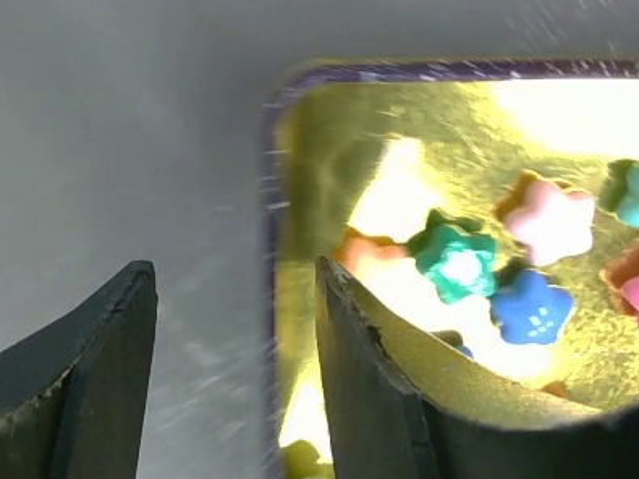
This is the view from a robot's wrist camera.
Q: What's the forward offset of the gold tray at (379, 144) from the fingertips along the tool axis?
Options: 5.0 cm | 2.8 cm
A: 5.0 cm
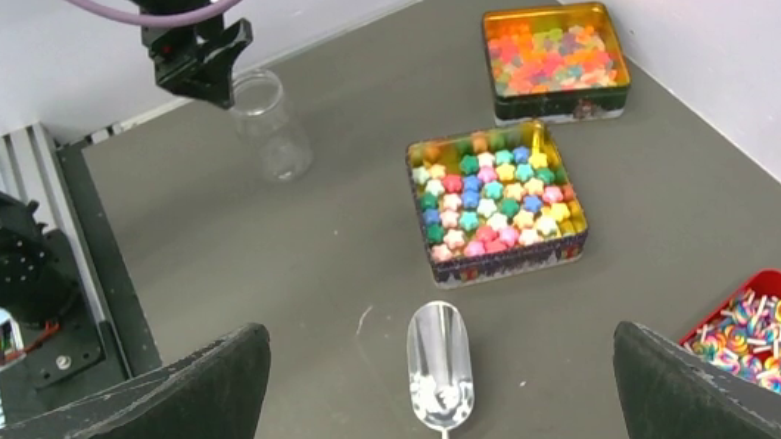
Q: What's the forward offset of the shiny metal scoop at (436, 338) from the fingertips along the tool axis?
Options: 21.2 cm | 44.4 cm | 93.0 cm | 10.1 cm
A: 21.2 cm
